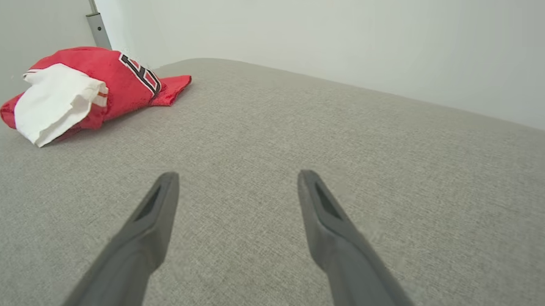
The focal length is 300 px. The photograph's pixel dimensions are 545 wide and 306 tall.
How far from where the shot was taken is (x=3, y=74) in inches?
30.79

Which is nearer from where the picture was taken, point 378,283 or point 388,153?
point 378,283

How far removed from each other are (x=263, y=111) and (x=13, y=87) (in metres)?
0.895

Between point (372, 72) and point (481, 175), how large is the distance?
1.227ft

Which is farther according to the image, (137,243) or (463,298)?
(463,298)

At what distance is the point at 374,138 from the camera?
276 millimetres

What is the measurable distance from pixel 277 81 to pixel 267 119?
0.413 feet

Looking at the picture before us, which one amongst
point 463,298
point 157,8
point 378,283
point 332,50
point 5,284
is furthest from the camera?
point 157,8

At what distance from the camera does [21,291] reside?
0.574 ft

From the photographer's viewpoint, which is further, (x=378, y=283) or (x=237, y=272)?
(x=237, y=272)

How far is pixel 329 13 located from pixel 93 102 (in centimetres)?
44.2

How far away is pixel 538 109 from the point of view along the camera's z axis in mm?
442

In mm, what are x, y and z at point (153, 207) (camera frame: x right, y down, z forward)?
(-38, 17, 91)

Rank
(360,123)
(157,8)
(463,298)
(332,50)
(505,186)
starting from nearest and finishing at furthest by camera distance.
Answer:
(463,298)
(505,186)
(360,123)
(332,50)
(157,8)

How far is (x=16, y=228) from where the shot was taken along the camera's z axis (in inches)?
8.60

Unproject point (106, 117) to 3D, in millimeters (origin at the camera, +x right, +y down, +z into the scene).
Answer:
(-180, -39, 313)

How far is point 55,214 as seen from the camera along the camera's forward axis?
223 mm

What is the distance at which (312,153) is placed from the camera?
0.833ft

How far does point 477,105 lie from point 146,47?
89.3cm

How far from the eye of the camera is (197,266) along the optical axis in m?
0.172

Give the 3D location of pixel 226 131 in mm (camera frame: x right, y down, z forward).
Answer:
(-45, -21, 291)

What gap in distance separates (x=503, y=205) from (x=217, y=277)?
0.191 metres

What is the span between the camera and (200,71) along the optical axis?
1.544 ft
